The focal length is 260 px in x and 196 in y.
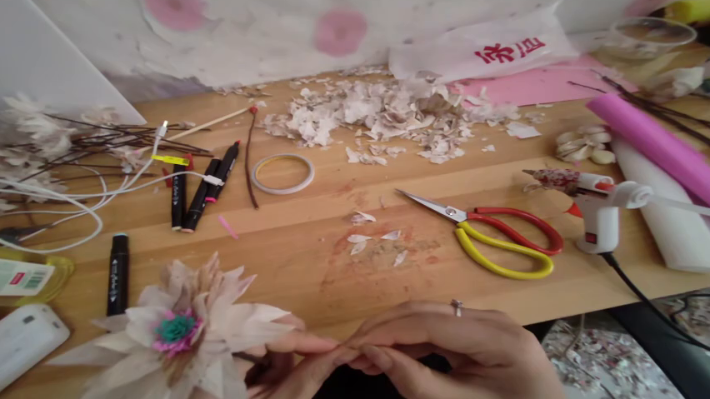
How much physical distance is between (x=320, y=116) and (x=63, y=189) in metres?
0.419

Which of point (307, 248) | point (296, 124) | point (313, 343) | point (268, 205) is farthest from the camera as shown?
point (296, 124)

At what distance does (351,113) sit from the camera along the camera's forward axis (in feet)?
1.379

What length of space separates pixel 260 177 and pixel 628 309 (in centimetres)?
49.0

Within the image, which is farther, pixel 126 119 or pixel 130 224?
pixel 126 119

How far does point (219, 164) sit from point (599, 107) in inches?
20.68

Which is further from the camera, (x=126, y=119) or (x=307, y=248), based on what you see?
(x=126, y=119)

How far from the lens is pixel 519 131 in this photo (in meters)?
0.436

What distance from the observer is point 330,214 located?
0.341 meters

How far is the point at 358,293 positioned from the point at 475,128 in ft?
1.207

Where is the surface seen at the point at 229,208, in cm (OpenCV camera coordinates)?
(-17.0, 1.7, 33.7)

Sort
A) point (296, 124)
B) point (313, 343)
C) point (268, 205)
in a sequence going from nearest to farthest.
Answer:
point (313, 343) < point (268, 205) < point (296, 124)

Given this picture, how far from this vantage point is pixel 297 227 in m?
0.327

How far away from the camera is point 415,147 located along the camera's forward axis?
1.353 ft

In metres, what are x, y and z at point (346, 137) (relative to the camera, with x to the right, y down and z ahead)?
(-0.016, -0.128, 0.415)

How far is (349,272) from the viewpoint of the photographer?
0.299m

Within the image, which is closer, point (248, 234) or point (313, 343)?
point (313, 343)

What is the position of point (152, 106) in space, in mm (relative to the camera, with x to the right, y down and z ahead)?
(-388, -236, 460)

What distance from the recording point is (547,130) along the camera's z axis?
44.4 cm

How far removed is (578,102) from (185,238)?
65.8 centimetres

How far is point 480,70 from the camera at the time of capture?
1.507ft

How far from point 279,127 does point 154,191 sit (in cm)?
22.6

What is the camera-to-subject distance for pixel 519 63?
470mm
